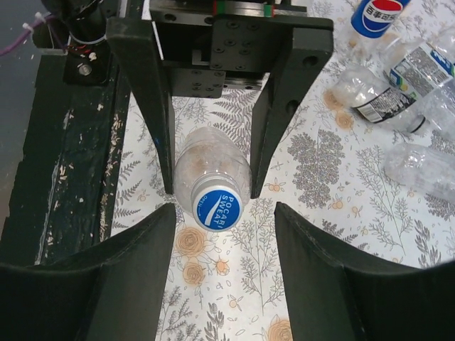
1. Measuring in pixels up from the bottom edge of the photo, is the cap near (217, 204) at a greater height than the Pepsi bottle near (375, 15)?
No
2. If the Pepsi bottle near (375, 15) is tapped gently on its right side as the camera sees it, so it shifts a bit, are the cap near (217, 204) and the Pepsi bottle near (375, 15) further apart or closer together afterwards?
Closer together
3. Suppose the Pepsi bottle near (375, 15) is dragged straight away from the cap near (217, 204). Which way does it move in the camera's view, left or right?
Right
